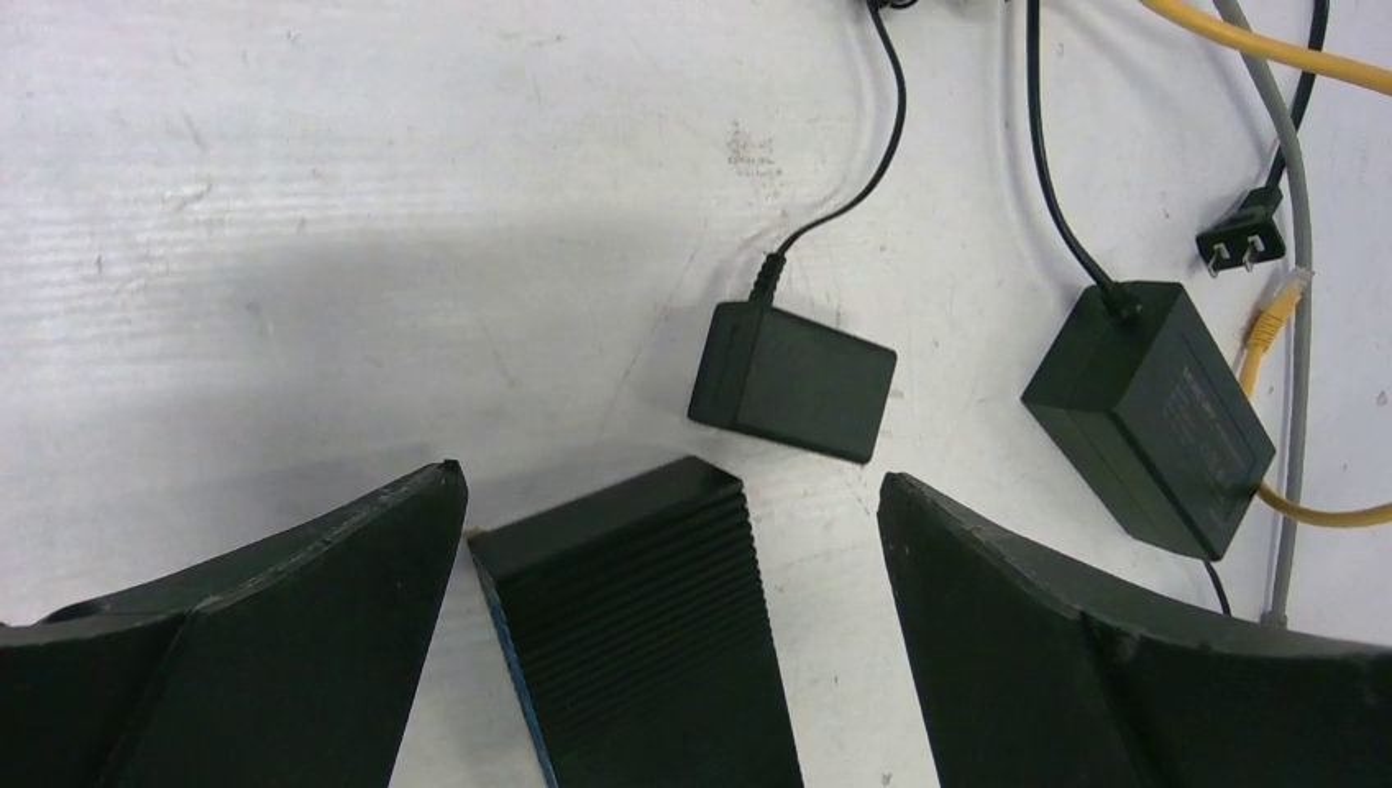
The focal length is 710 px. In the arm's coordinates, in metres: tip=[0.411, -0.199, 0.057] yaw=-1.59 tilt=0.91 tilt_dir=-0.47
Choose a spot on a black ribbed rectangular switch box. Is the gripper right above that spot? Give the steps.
Black ribbed rectangular switch box: pixel (621, 581)
Spot straight below the gripper: (590, 451)
Offset right in the picture ~ -0.002 m
Offset up in the picture ~ -0.027 m
Picture right, in the arm's axes = (cos(yaw), sin(yaw)) = (cos(-1.59), sin(-1.59)) = (-0.019, -1.000)
Picture up, in the arm's axes = (-sin(yaw), cos(yaw)) = (1.000, -0.019)
Move = offset right * picture right + offset up * picture up = -0.002 * (-0.019, -1.000) + (-0.027) * (1.000, -0.019) = (-0.027, 0.003) m
Goal = tip + move = (0.411, -0.199) + (-0.027, 0.003) = (0.384, -0.196) m
Length of the move = sqrt((-0.027)**2 + 0.003**2) = 0.027 m
Lined up (within 0.02 m)? 0.027 >= 0.02, so no
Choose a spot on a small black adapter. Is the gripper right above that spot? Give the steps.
Small black adapter: pixel (1133, 398)
Spot straight below the gripper: (590, 451)
Offset right in the picture ~ 0.179 m
Offset up in the picture ~ 0.010 m
Picture right, in the arm's axes = (cos(yaw), sin(yaw)) = (cos(-1.59), sin(-1.59)) = (-0.019, -1.000)
Picture up, in the arm's axes = (-sin(yaw), cos(yaw)) = (1.000, -0.019)
Move = offset right * picture right + offset up * picture up = 0.179 * (-0.019, -1.000) + 0.010 * (1.000, -0.019) = (0.007, -0.179) m
Goal = tip + move = (0.411, -0.199) + (0.007, -0.179) = (0.418, -0.378) m
Length of the move = sqrt(0.007**2 + (-0.179)**2) = 0.179 m
Lined up (within 0.02 m)? 0.179 >= 0.02, so no
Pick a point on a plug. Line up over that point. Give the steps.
Plug: pixel (1245, 242)
Spot straight below the gripper: (590, 451)
Offset right in the picture ~ 0.281 m
Offset up in the picture ~ 0.071 m
Picture right, in the arm's axes = (cos(yaw), sin(yaw)) = (cos(-1.59), sin(-1.59)) = (-0.019, -1.000)
Picture up, in the arm's axes = (-sin(yaw), cos(yaw)) = (1.000, -0.019)
Move = offset right * picture right + offset up * picture up = 0.281 * (-0.019, -1.000) + 0.071 * (1.000, -0.019) = (0.066, -0.282) m
Goal = tip + move = (0.411, -0.199) + (0.066, -0.282) = (0.477, -0.481) m
Length of the move = sqrt(0.066**2 + (-0.282)**2) = 0.290 m
Lined up already (within 0.02 m)? 0.290 >= 0.02, so no
